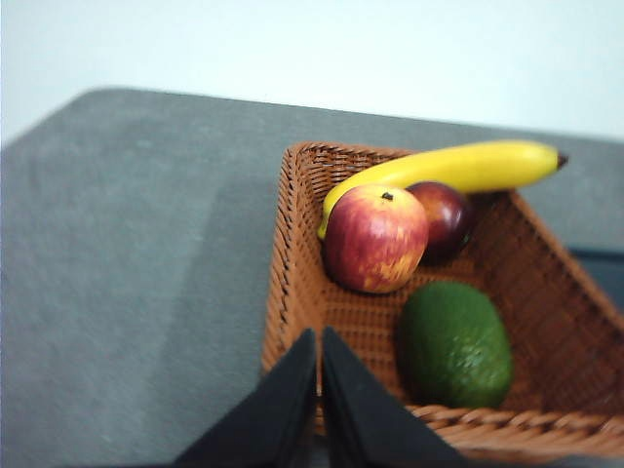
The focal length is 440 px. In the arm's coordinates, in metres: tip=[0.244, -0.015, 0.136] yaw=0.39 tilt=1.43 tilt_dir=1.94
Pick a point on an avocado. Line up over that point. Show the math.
Avocado: pixel (455, 343)
Spot straight below the gripper: below the image
Gap right in the image ≈ 0.073 m
Gap up in the image ≈ 0.070 m
Image right, in the arm's axes = (cos(yaw), sin(yaw)) = (cos(0.39), sin(0.39)) = (0.925, 0.380)
Image up, in the arm's axes = (-sin(yaw), cos(yaw)) = (-0.380, 0.925)
Move = gap right × image right + gap up × image up = 0.073 × (0.925, 0.380) + 0.070 × (-0.380, 0.925) = (0.041, 0.092) m
New position = tip + move = (0.244, -0.015) + (0.041, 0.092) = (0.285, 0.077) m
Length of the move = √(0.041² + 0.092²) = 0.101 m
Lined up to begin with (within 0.02 m)? 0.101 ≥ 0.02, so no
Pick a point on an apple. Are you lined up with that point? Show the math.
Apple: pixel (375, 239)
Spot straight below the gripper: below the image
Gap right in the image ≈ 0.043 m
Gap up in the image ≈ 0.151 m
Image right, in the arm's axes = (cos(yaw), sin(yaw)) = (cos(0.39), sin(0.39)) = (0.925, 0.380)
Image up, in the arm's axes = (-sin(yaw), cos(yaw)) = (-0.380, 0.925)
Move = gap right × image right + gap up × image up = 0.043 × (0.925, 0.380) + 0.151 × (-0.380, 0.925) = (-0.018, 0.156) m
New position = tip + move = (0.244, -0.015) + (-0.018, 0.156) = (0.226, 0.141) m
Length of the move = √((-0.018)² + 0.156²) = 0.157 m
Lined up (within 0.02 m)? 0.157 ≥ 0.02, so no
